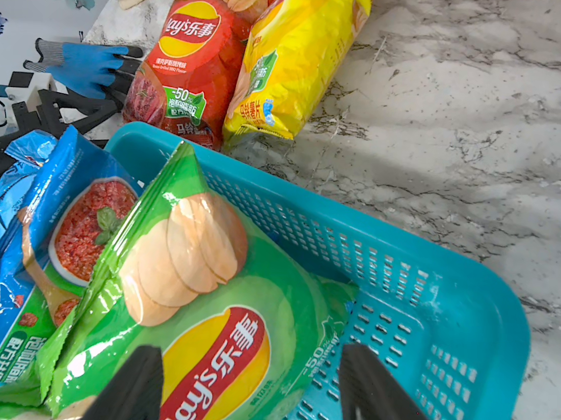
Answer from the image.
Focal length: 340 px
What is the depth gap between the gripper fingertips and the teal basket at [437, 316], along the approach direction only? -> 11.5 cm
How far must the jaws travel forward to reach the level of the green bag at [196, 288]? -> 6.5 cm
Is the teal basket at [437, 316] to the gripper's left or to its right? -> right
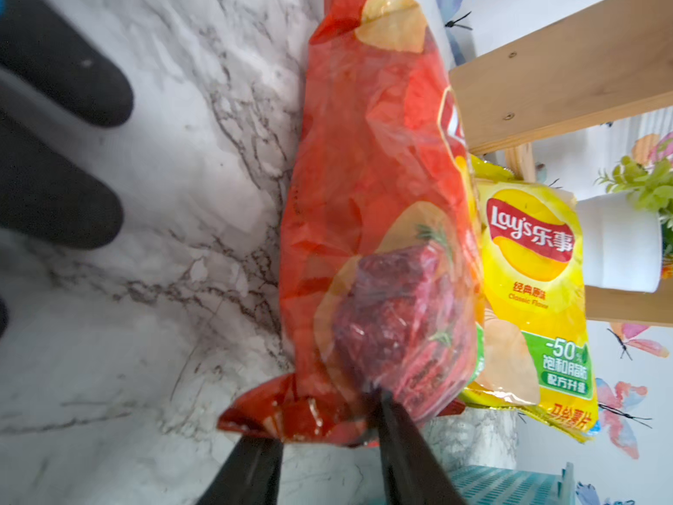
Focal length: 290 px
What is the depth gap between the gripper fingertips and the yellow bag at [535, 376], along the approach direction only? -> 7.9 cm
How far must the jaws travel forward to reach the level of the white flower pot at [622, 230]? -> 25.5 cm
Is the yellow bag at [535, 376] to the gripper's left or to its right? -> right
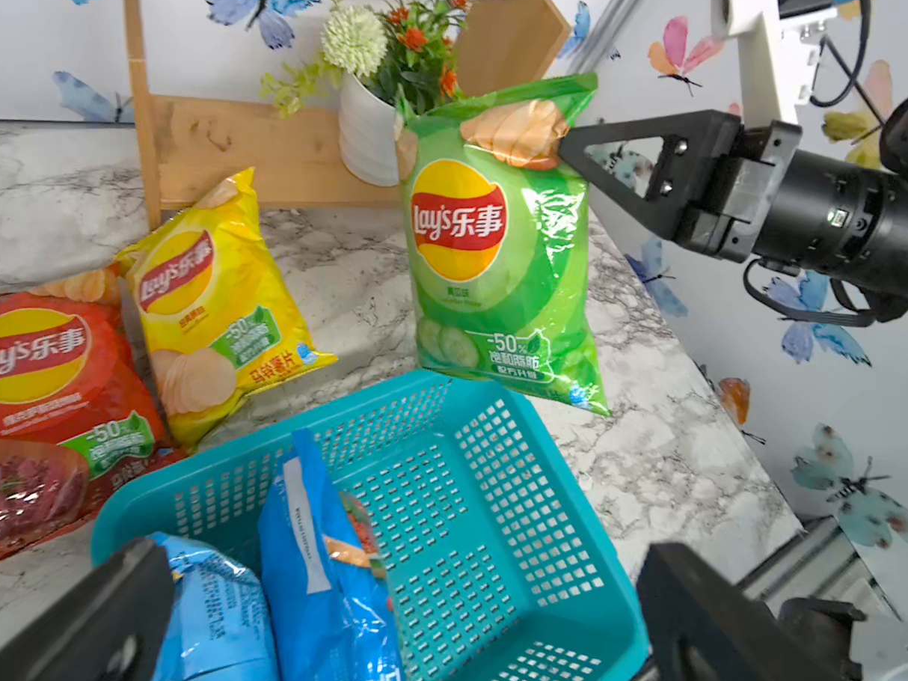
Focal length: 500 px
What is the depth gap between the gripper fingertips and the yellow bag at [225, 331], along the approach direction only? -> 28.5 cm
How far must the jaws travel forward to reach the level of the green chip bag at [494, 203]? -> 21.8 cm
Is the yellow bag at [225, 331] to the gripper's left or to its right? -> left
